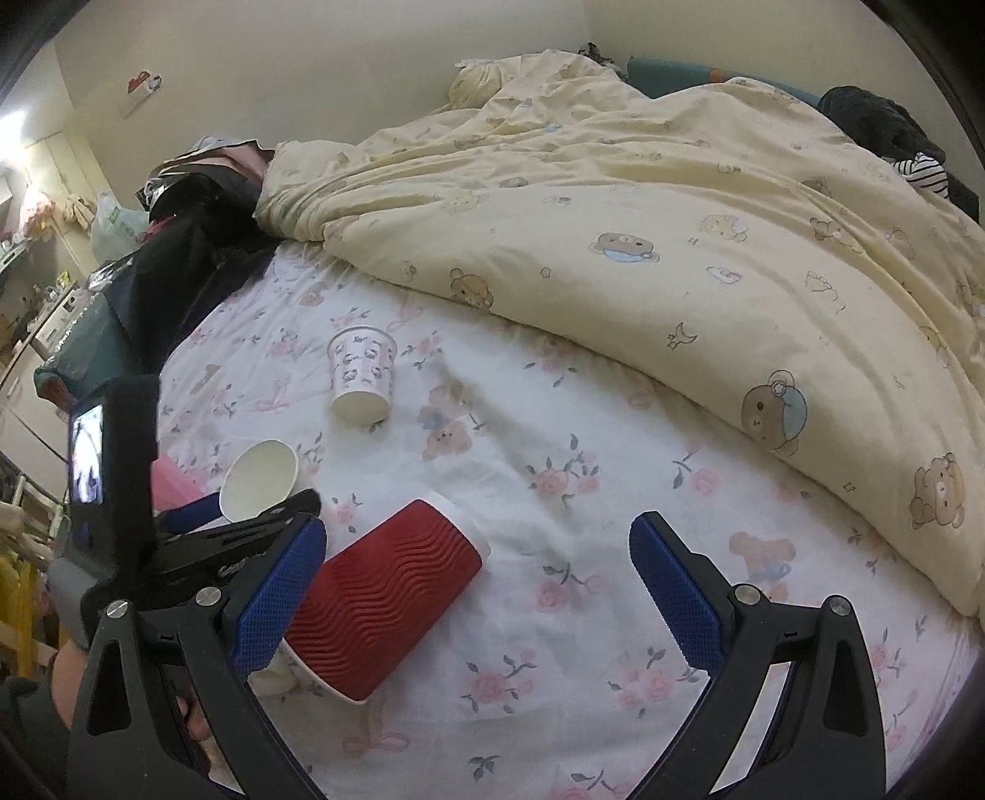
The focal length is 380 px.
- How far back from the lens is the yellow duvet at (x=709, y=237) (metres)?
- around 0.278 metres
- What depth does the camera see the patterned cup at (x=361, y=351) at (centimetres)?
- around 32.5 centimetres
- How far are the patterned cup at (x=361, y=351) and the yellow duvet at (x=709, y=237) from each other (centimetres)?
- around 34.1 centimetres
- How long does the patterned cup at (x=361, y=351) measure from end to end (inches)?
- around 3.6 inches
